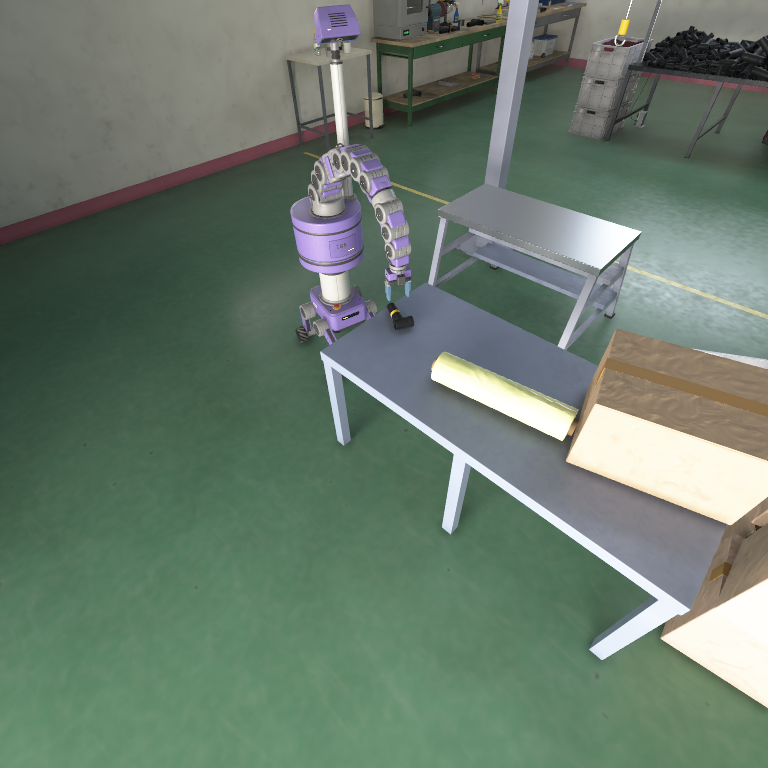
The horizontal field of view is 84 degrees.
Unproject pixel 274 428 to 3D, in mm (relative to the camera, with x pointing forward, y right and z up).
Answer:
(2282, -589, -239)

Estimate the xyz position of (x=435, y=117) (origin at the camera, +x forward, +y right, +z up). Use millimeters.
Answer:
(6008, 729, 3773)

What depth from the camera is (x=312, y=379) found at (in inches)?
99.46

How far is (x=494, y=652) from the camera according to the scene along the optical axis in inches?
60.96

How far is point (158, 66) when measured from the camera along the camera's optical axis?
3.969 meters

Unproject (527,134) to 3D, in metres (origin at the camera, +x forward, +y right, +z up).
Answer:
(5.409, 1.829, 3.180)

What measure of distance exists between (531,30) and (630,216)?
6.475 feet

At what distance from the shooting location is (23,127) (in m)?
3.517

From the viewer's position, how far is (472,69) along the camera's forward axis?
700.8 centimetres

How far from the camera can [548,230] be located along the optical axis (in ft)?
7.349

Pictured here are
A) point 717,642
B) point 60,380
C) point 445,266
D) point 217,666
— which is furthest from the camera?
point 445,266

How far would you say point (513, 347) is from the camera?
1.741 metres

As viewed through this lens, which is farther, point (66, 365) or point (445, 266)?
point (445, 266)

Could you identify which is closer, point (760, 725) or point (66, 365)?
point (760, 725)

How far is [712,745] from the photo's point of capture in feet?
4.455

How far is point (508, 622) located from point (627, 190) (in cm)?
428.4

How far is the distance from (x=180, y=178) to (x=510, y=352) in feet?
14.626

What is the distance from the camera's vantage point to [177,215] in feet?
13.406

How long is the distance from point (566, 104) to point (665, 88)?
190.3cm

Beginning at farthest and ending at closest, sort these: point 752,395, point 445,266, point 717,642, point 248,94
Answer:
point 248,94, point 445,266, point 717,642, point 752,395

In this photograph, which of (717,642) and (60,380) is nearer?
(717,642)

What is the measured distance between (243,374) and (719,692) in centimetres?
254.6

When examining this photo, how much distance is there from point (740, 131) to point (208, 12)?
6.235 meters
